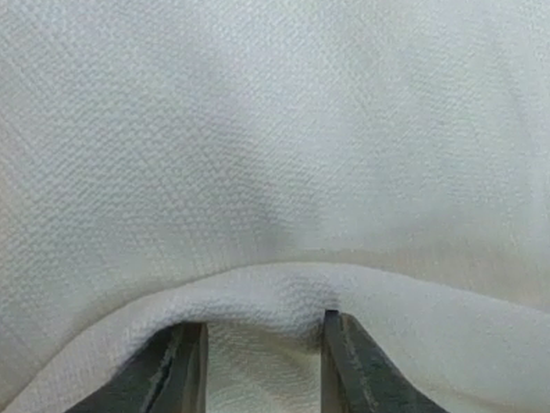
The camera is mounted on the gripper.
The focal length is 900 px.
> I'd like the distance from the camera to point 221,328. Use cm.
~14.8 centimeters
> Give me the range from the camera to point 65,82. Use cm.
~13.4 centimeters
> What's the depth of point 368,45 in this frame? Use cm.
~16.6 centimeters
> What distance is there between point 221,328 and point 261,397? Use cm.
~2.1 centimeters
